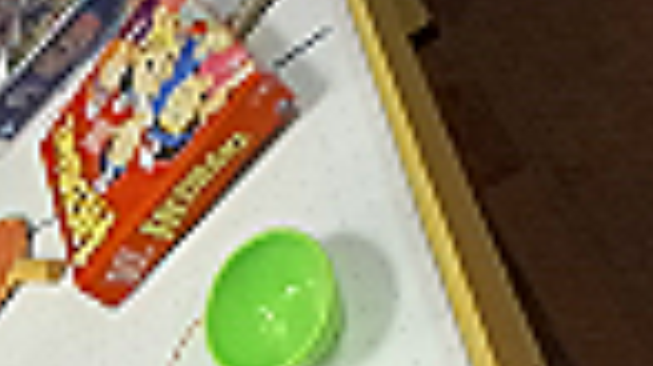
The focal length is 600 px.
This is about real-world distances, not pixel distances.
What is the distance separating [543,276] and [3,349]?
951 mm

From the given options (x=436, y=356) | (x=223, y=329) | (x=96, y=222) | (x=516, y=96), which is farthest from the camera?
(x=516, y=96)

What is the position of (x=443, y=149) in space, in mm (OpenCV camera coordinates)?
(94, -27, 503)

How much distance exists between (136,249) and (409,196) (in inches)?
10.35

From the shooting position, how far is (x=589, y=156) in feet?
4.154

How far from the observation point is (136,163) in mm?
567

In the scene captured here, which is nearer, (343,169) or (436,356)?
(436,356)

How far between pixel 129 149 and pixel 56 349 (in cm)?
23.3

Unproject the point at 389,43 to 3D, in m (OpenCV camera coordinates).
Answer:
(0.053, -0.120, 0.533)

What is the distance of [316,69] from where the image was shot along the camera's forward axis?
57.9 centimetres

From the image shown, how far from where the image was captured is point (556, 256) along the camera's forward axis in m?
1.198

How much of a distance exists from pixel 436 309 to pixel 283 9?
396 mm

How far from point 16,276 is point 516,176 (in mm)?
1018

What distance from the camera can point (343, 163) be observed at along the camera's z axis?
50.1 centimetres

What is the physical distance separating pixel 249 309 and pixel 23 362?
35.5 centimetres

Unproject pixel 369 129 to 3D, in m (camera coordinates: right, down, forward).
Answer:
(0.035, -0.043, 0.502)

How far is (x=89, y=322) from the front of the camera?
601mm

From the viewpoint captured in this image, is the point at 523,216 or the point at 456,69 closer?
the point at 523,216

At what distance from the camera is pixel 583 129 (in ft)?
4.273

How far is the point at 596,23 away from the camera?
1414mm

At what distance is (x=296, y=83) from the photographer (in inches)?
23.09

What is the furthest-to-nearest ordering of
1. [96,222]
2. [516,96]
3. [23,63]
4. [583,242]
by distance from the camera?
[516,96]
[583,242]
[23,63]
[96,222]

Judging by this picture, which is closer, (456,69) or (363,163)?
(363,163)
